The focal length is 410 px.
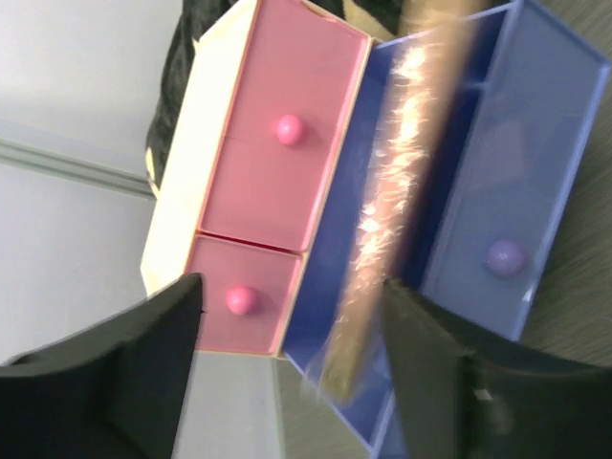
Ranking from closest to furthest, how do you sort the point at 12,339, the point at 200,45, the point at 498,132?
the point at 498,132 < the point at 200,45 < the point at 12,339

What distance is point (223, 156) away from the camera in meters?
0.245

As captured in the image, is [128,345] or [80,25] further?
[80,25]

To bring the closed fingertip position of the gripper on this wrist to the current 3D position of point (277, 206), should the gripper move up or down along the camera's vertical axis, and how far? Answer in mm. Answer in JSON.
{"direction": "up", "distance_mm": 35}

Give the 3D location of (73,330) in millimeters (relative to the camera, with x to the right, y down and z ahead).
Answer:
(-343, 148, 595)

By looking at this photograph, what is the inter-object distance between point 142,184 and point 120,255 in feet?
0.551

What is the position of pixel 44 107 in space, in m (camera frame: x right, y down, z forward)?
(-0.435, -0.203, 0.675)

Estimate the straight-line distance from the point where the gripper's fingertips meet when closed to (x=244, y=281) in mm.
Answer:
125

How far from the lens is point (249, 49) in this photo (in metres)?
0.238

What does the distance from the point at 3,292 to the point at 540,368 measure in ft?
2.284

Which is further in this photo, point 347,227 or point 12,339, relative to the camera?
point 12,339

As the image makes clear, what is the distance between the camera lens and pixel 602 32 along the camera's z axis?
305 mm

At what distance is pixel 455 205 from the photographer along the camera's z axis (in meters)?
0.183

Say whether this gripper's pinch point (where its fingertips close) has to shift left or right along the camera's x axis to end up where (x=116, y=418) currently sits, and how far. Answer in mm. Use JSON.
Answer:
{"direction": "left", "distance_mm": 30}

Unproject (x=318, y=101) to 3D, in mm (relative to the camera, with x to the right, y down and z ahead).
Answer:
(8, -81, 263)

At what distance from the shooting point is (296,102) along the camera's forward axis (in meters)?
0.257

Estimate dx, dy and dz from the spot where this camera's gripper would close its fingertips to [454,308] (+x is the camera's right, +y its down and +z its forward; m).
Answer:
(0.076, 0.017, 0.045)

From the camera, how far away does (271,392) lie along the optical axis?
0.611 meters

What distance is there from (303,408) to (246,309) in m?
0.316

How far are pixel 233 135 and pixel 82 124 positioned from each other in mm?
594

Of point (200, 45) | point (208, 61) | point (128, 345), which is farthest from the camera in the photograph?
point (200, 45)

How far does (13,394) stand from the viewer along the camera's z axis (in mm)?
49

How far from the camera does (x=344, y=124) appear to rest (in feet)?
0.889

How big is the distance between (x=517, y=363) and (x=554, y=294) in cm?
26.4

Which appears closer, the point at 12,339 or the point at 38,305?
the point at 12,339

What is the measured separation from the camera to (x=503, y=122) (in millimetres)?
185

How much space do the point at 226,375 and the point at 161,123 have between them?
0.412m
